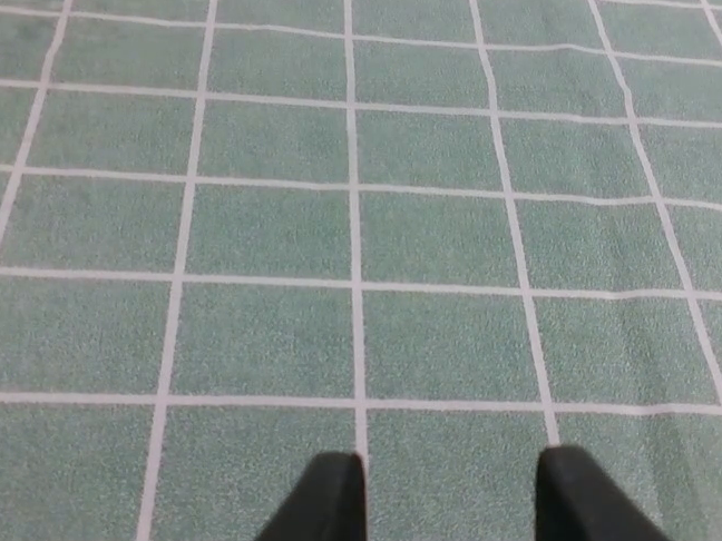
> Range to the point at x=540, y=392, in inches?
10.1
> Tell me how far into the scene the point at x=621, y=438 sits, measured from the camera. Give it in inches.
9.8
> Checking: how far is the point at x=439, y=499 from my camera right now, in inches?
9.2
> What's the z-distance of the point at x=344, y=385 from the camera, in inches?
10.0
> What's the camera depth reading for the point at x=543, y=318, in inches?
10.8
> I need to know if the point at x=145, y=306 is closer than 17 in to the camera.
Yes.
